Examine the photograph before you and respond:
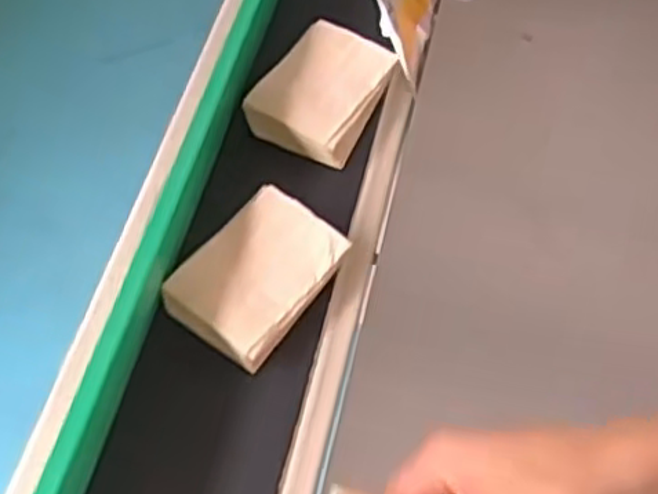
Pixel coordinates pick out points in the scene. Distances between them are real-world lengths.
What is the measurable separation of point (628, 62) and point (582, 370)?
0.53 m

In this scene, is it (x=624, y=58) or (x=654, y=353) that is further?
(x=654, y=353)

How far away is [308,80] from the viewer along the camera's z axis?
0.63 meters

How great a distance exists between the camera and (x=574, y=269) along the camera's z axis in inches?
44.59

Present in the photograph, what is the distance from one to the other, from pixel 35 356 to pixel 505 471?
2174mm

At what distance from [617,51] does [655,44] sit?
36 millimetres

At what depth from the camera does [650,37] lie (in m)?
0.86

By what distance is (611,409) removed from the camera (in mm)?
1292

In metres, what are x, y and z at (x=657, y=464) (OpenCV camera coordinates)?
(0.146, 0.097, 0.397)

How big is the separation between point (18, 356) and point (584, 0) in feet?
6.38

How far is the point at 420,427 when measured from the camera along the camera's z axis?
1.31m

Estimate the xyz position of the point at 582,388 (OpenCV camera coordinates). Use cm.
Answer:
(36.8, 20.6, 128.7)

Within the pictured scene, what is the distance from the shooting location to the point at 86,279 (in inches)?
97.48

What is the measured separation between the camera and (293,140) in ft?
2.01

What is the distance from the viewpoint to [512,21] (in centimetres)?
83.9

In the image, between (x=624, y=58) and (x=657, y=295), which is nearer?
(x=624, y=58)

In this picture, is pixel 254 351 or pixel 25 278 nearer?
pixel 254 351

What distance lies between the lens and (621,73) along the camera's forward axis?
0.91 metres

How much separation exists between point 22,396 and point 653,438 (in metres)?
2.22

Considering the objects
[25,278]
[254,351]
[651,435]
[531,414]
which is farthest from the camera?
[25,278]

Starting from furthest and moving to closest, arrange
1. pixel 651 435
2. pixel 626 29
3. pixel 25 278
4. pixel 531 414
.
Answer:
pixel 25 278
pixel 531 414
pixel 626 29
pixel 651 435

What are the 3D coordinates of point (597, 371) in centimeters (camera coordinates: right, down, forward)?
(38.3, 17.8, 126.5)
